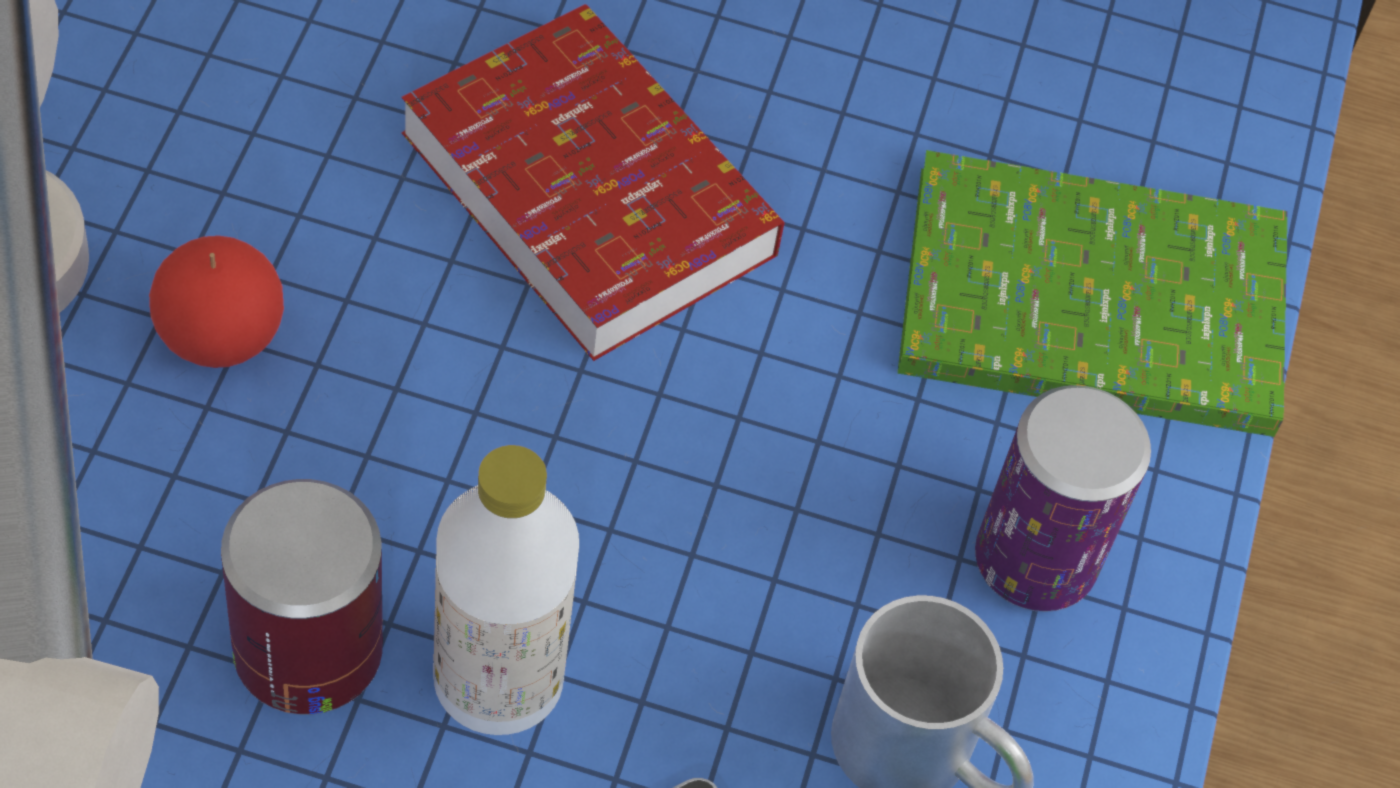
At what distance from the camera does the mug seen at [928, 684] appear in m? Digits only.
1.34
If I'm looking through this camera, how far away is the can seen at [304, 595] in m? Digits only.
1.22
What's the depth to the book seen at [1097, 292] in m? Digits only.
1.47
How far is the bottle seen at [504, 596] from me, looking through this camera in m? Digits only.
1.19
